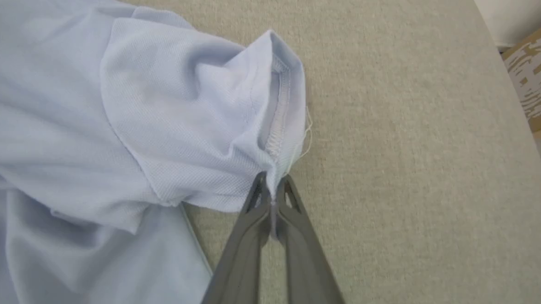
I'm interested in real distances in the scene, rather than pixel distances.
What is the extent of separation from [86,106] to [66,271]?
0.290 ft

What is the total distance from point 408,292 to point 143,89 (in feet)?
0.68

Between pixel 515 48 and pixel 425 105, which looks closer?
pixel 425 105

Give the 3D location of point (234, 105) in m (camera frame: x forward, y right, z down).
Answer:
(0.120, -0.019, -0.025)

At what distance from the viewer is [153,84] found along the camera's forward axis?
0.13m

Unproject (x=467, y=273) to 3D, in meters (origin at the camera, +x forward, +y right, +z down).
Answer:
(0.155, 0.140, 0.087)

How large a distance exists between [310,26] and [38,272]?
241 millimetres

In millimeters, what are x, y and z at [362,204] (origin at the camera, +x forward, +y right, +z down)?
(154, 62, 36)

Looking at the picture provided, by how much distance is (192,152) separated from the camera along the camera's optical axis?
12.0 cm

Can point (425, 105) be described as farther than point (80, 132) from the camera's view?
Yes

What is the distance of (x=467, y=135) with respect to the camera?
184 millimetres

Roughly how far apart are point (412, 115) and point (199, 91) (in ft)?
0.53

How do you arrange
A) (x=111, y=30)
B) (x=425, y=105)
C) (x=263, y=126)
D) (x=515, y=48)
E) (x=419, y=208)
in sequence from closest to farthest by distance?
(x=263, y=126), (x=111, y=30), (x=419, y=208), (x=425, y=105), (x=515, y=48)

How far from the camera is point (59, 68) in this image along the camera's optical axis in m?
0.13

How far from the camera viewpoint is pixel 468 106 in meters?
0.19

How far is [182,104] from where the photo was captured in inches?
5.01

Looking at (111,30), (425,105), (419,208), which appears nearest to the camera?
(111,30)

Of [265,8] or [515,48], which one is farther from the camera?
[515,48]

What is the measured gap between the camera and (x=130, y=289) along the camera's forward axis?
0.12 m

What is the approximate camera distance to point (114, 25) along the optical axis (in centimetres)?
13.5

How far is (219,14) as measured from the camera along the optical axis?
0.605ft

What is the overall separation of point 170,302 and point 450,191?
20.2cm

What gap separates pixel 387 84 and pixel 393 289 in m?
0.15
